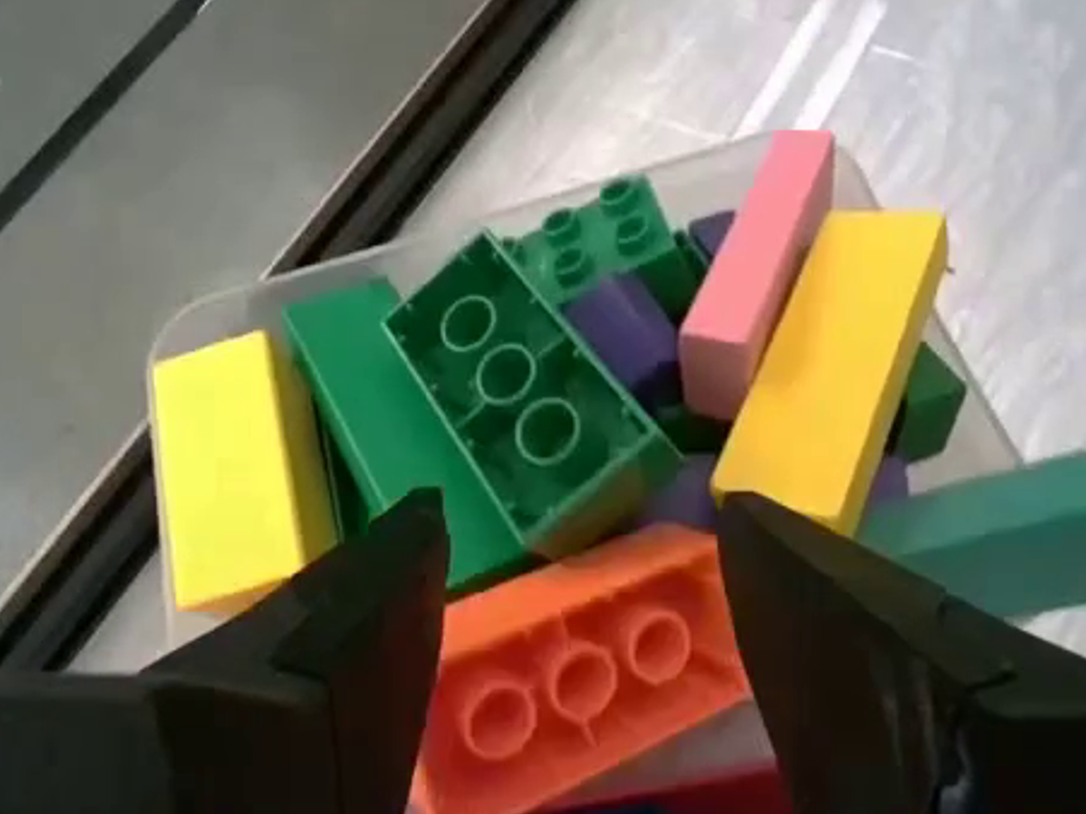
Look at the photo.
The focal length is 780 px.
Input: If this image were displayed mirrored, would the dark green bar located at (1017,535) show up on the right or left half?
Output: left
Input: Discarding the one that sits lower in the picture, which of the pink bar located at (759,242) or the long yellow bar located at (834,369) is kept?
Output: the pink bar
Input: Suppose this picture is shown in an ordinary, unmirrored preview. Does the dark green bar located at (1017,535) appear on the right or left side of the yellow block located at (234,468)?
Output: right
Input: If the robot clears objects from right to left in the image, which does it pick first, the orange block located at (593,656) or the long yellow bar located at (834,369)?
Output: the long yellow bar
Input: If the wrist camera rolled 180 degrees about its lens axis, on which side of the big green block located at (521,415) would the long yellow bar located at (834,369) appear, left or right?
Output: left
Input: Taking image rows numbered from the top, is the row of the big green block located at (521,415) minus the row of the pink bar located at (759,242) negative or positive?
Output: positive
